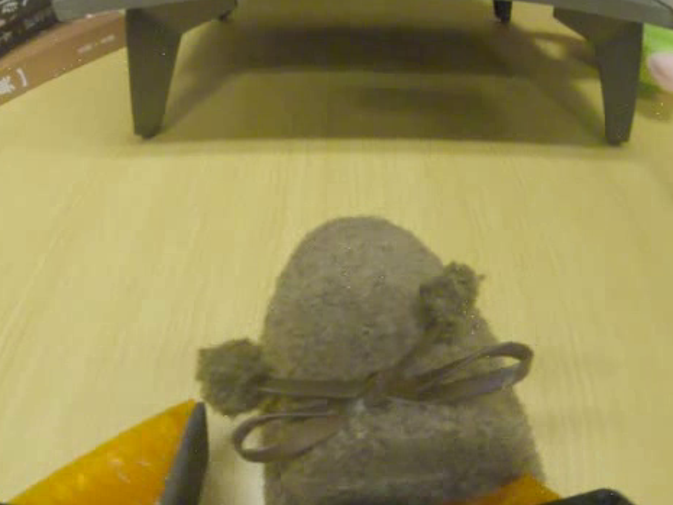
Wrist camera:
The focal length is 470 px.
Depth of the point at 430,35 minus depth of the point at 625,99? Around 172 millimetres, I think.
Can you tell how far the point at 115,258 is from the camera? Approximately 238 millimetres.
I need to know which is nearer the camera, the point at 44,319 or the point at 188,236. The point at 44,319, by the look of it.
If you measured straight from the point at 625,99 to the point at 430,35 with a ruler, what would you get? roughly 244 millimetres
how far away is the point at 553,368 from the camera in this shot Roughly 184 millimetres from the viewpoint.
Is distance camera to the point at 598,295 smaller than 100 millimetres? no
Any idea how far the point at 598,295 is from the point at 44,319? Around 279 millimetres, point to point.
